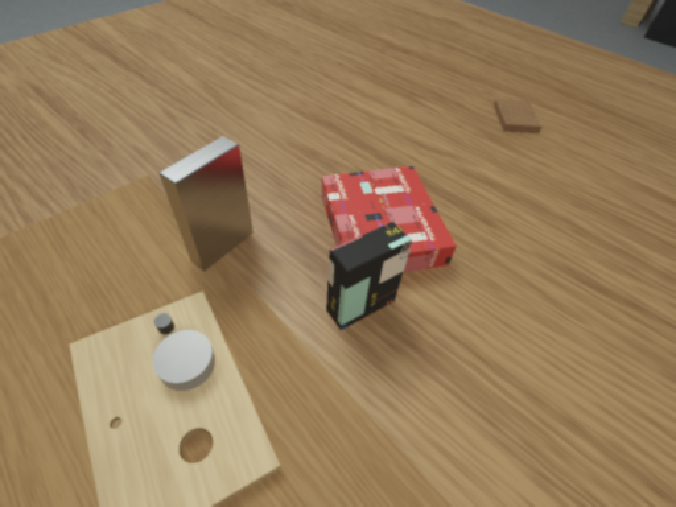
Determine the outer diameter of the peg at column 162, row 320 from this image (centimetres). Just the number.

1

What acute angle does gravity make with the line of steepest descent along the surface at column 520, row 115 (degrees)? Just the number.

90

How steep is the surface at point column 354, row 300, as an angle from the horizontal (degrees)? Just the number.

90

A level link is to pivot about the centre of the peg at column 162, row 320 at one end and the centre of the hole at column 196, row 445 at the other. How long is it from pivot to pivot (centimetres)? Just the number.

8

